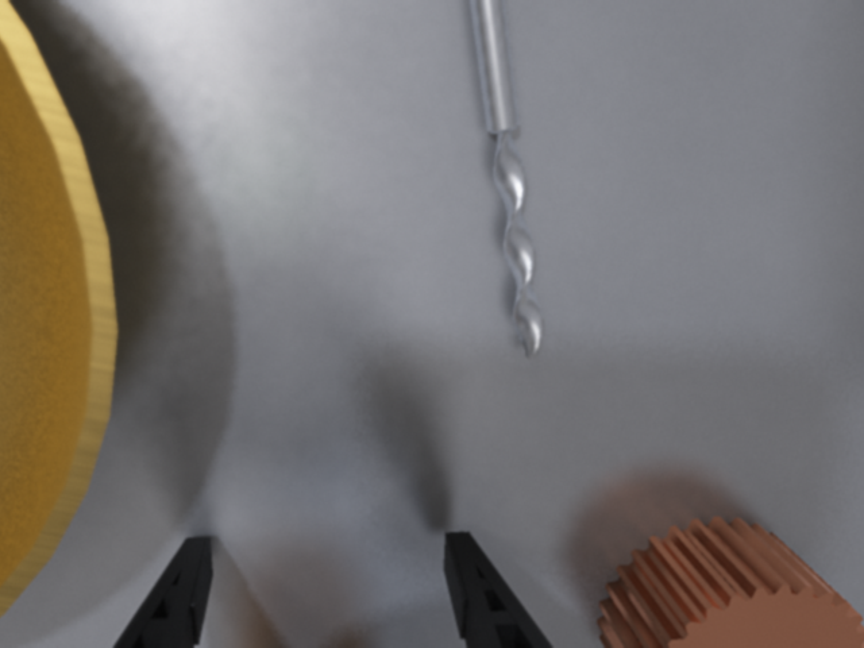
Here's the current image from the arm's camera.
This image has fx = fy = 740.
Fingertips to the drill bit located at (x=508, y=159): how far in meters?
approximately 0.08 meters
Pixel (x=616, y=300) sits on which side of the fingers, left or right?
right
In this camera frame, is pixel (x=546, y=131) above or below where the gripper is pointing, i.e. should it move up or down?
up
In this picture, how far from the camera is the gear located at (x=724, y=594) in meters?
approximately 0.14 meters
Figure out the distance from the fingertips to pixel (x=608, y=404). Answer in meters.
approximately 0.06 meters
